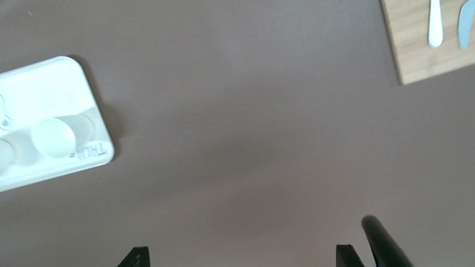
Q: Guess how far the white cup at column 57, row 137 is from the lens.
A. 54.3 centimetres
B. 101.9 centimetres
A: A
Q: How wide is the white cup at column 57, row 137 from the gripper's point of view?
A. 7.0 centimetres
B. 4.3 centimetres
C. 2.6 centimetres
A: A
